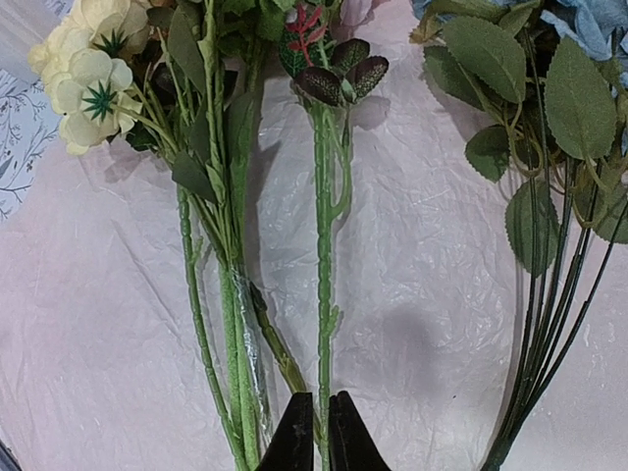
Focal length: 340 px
Question: Say the depth of pixel (x=81, y=425). In mm, please.
Answer: 160 millimeters

Question: Say the depth of pixel (x=347, y=47). In mm, please.
Answer: 154 millimeters

Question: Say the depth of pixel (x=322, y=353). In mm, please.
Answer: 146 millimeters

